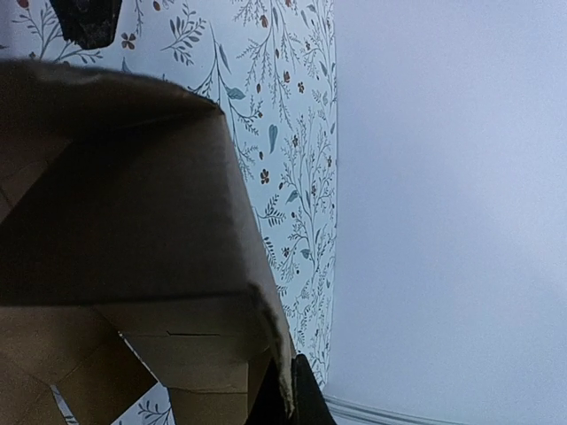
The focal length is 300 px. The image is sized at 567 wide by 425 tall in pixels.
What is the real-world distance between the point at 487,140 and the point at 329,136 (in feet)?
0.851

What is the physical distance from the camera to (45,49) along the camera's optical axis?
109 millimetres

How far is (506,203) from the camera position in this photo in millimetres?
392

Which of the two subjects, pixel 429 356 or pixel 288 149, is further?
pixel 429 356

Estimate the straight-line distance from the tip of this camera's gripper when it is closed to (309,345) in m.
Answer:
0.434

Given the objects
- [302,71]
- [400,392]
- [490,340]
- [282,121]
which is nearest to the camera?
[282,121]

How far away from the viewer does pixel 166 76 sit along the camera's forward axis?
0.188 m

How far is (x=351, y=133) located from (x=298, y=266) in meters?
0.244

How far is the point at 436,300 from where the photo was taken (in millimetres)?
475

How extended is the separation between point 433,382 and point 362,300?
242mm

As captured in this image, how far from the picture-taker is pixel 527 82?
33.6cm

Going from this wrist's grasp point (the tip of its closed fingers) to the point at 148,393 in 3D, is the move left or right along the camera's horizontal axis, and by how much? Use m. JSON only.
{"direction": "left", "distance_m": 0.109}

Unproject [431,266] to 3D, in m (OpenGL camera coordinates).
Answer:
(0.250, -0.095, -0.471)

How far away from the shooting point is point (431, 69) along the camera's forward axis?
40.9 centimetres

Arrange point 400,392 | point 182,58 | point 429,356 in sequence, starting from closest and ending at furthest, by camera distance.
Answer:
1. point 182,58
2. point 429,356
3. point 400,392

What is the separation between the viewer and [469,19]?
1.171 feet

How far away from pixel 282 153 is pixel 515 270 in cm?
42.6

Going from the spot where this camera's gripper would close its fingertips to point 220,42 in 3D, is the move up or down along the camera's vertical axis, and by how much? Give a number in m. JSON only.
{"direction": "up", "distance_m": 0.198}

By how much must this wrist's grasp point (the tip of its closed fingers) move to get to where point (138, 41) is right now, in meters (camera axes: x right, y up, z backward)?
(-0.098, 0.165, -0.069)

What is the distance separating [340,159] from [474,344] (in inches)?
16.92

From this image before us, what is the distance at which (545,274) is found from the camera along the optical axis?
37.0 cm

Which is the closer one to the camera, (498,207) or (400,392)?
(498,207)

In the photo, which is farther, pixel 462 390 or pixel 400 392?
pixel 400 392

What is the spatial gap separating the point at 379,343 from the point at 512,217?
34.5 centimetres

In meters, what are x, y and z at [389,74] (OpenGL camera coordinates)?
(0.172, 0.224, -0.445)

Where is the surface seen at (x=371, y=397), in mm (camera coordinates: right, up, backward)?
(195, -420, -572)

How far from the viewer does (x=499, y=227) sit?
1.325 ft
